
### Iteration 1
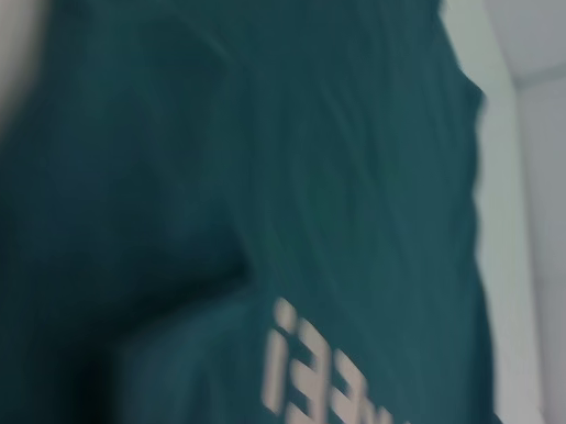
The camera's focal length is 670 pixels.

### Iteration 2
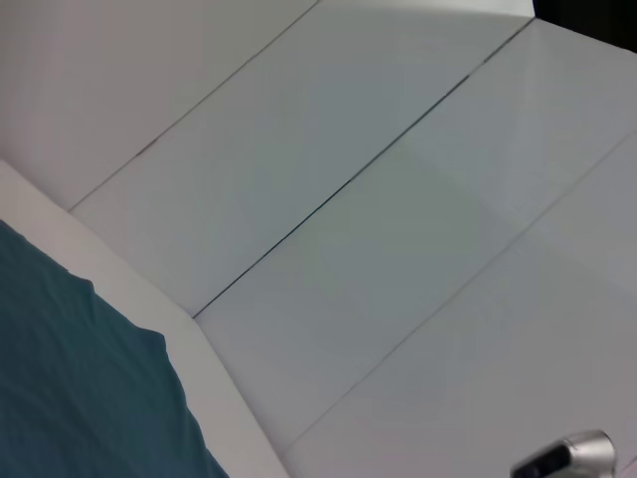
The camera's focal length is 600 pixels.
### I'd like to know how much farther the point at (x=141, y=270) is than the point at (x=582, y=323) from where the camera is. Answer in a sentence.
It's 20.7 cm farther away.

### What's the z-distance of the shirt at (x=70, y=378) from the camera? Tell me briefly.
54.5 cm, roughly.

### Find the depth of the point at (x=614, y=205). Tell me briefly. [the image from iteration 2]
About 103.7 cm from the camera.

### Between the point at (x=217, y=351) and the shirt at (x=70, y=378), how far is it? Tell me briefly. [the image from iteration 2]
70.0 cm

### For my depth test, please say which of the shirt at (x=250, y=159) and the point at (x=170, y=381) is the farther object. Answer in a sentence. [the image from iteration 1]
The shirt at (x=250, y=159) is more distant.

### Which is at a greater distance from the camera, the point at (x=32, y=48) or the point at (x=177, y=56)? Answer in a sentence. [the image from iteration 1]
I'd go with the point at (x=177, y=56).

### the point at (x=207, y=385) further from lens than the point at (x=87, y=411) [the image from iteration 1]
Yes

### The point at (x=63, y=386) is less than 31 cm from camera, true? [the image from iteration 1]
Yes

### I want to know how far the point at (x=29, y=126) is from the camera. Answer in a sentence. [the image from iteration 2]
The point at (x=29, y=126) sits about 93.2 cm away.

